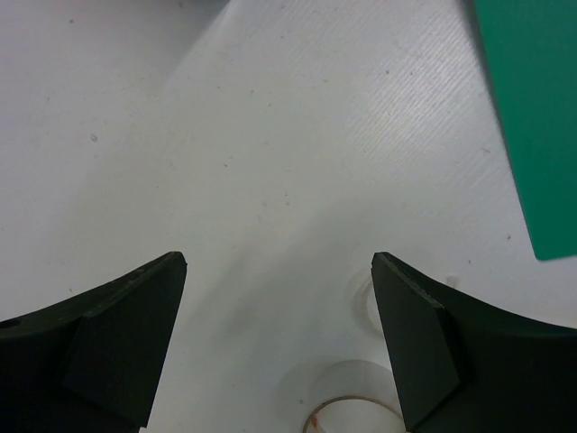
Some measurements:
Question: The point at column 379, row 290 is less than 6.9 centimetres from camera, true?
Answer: no

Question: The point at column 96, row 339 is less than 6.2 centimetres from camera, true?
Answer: no

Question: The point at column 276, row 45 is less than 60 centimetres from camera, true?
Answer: yes

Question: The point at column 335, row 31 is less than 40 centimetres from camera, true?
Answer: yes

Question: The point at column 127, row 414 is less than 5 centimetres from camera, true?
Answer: no

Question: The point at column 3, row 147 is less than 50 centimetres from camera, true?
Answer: yes

